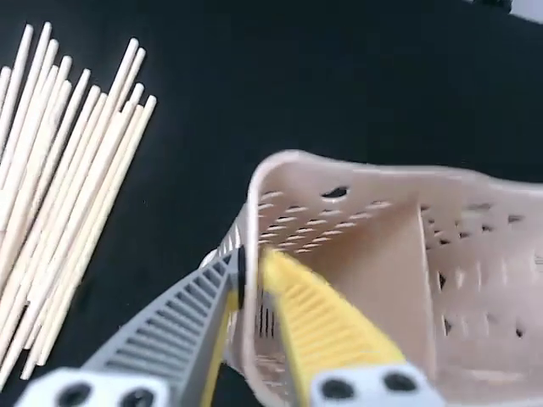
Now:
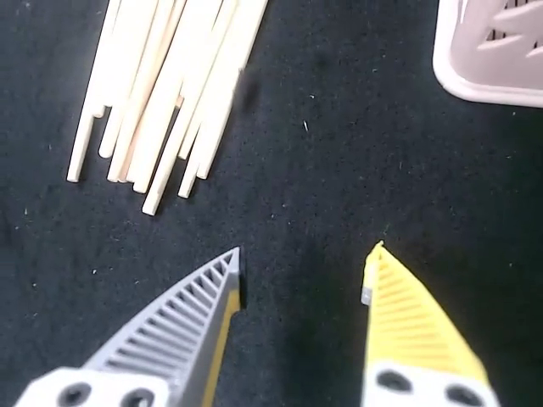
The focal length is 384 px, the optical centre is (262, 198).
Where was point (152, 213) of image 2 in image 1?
[1, 389]
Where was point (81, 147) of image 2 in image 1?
out of view
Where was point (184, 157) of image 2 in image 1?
[28, 348]
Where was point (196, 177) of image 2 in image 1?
[35, 364]
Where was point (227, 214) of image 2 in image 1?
hidden
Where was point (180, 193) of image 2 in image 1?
[22, 376]
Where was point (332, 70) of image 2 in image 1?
[147, 287]
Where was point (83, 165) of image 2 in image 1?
out of view
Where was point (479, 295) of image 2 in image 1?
out of view
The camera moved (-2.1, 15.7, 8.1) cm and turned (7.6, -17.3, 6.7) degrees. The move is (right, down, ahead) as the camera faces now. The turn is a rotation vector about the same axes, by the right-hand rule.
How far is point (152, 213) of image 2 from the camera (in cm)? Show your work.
Match in image 1: (1, 389)
Lens distortion: small
Without the rotation = (1, 389) rotated by (-7.6, 17.3, -6.7) degrees = (156, 447)
Disparity in y = 447 − 213 = 234 px
Pixels from centre = 447 − 198 = 249 px
Depth = (focal length × move down − pixels from centre × move ahead) / disparity = (384 × 15.7 − 249 × 8.1) / 234 = (6028.8 − 2016.9) / 234 = 4011.9 / 234 = 17.1 cm
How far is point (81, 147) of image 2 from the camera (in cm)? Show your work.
Match in image 1: out of view, so can't triangulate
Depth ≈ 18.6 cm
